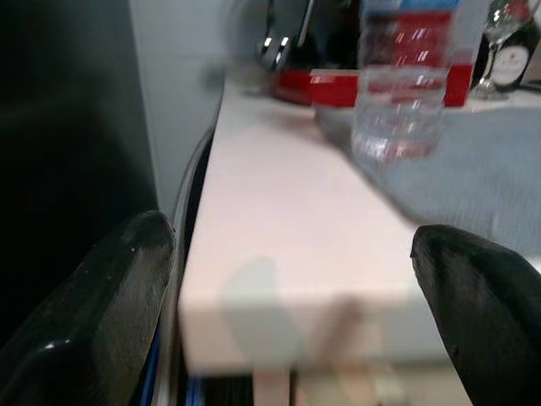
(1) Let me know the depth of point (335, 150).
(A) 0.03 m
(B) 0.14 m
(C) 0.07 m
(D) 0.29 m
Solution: D
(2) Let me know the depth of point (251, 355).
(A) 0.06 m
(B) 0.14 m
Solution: B
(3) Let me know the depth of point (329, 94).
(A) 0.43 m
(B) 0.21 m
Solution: A
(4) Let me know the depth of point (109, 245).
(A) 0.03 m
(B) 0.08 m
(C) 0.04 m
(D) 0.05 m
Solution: B
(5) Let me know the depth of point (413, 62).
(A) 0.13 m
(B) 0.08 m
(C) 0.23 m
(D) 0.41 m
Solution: C
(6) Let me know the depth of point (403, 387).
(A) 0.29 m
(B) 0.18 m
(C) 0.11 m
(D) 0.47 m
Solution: B
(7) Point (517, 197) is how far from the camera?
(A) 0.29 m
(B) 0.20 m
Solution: B
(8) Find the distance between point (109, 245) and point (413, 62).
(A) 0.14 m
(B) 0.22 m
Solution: B
